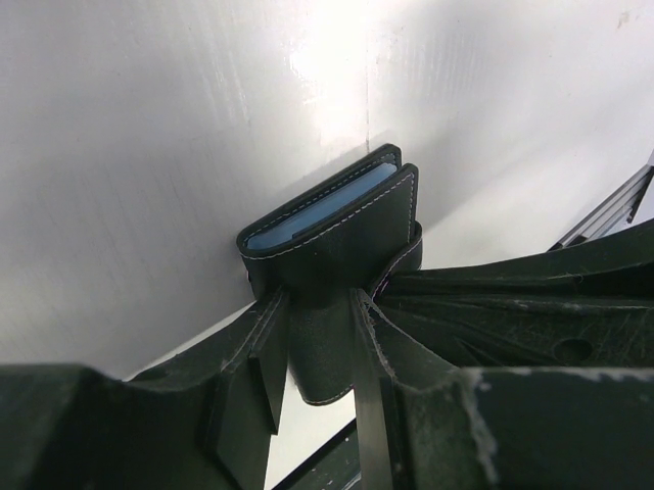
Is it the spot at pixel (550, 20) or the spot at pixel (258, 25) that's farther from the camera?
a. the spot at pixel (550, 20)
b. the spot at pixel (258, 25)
a. the spot at pixel (550, 20)
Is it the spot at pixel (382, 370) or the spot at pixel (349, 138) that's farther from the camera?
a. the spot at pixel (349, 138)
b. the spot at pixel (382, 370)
a. the spot at pixel (349, 138)
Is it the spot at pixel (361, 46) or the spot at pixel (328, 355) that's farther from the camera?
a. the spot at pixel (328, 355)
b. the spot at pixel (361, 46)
a. the spot at pixel (328, 355)
